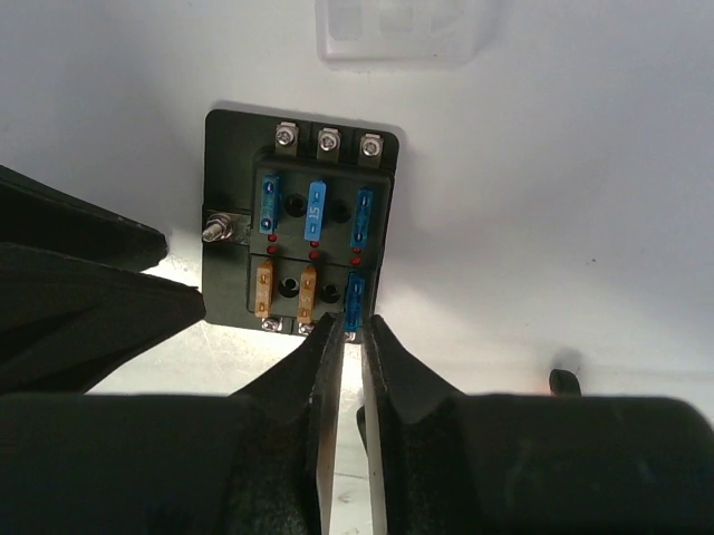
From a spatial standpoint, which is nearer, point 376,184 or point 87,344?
point 87,344

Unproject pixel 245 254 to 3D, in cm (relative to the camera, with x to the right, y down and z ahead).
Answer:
(-4.4, -0.6, 17.1)

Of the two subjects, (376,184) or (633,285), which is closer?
(376,184)

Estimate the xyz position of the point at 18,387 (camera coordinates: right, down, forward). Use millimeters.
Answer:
(-94, 32, 120)

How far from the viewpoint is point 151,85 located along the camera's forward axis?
157 millimetres

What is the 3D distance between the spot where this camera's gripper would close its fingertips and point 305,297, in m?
0.023

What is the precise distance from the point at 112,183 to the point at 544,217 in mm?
168

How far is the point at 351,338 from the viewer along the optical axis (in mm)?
177

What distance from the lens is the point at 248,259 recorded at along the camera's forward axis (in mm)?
170

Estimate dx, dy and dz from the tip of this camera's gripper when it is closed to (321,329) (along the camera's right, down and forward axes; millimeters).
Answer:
(-5, -1, -26)

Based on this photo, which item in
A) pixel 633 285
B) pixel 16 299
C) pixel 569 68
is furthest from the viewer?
pixel 633 285

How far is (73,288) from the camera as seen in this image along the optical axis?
117 millimetres

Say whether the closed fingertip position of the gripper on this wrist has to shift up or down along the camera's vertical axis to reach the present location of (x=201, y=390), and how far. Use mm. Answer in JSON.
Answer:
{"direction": "down", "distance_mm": 37}

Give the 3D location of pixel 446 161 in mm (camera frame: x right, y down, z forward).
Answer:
(32, -40, 160)

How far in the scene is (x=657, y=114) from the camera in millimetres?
151

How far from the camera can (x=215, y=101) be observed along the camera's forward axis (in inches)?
6.22

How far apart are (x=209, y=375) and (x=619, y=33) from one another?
205 millimetres

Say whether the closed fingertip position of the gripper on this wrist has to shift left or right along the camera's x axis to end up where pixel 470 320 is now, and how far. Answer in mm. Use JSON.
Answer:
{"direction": "right", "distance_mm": 51}

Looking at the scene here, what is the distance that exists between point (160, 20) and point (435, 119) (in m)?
0.102

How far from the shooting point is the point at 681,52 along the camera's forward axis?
145 millimetres

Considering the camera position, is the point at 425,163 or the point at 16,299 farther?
the point at 425,163

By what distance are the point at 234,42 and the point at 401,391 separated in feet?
0.440

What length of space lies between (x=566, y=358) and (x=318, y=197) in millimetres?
123

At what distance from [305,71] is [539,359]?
0.481ft

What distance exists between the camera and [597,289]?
173 millimetres

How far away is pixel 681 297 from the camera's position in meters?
0.172

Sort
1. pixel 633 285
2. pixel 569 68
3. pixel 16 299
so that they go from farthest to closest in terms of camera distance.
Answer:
pixel 633 285 > pixel 569 68 > pixel 16 299
